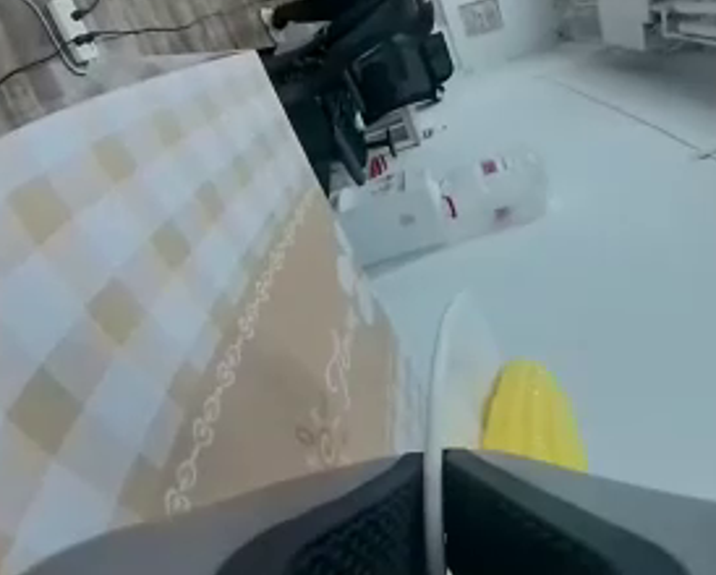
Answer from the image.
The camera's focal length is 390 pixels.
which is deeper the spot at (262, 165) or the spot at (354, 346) Of the spot at (262, 165) and the spot at (354, 346), the more remote from the camera is the spot at (354, 346).
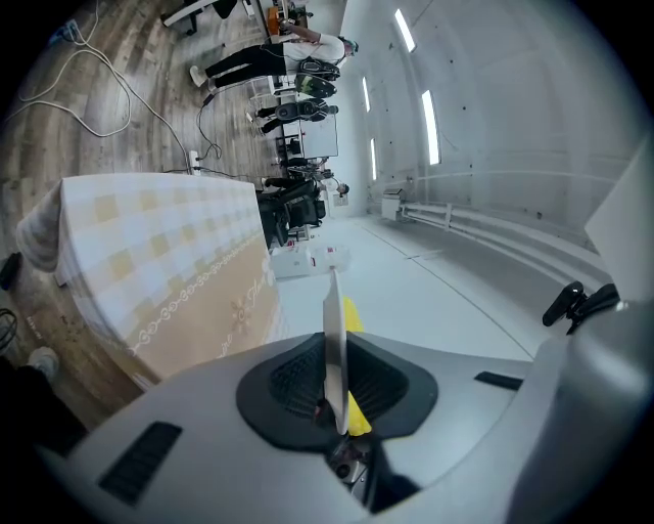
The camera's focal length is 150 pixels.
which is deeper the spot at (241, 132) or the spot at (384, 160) Of the spot at (241, 132) and the spot at (384, 160), the more remote from the camera is the spot at (384, 160).
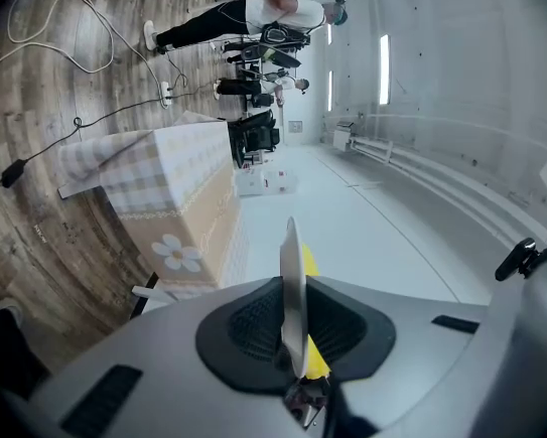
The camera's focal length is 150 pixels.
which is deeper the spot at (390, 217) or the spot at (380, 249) Of the spot at (390, 217) and the spot at (380, 249), the more remote from the camera is the spot at (390, 217).
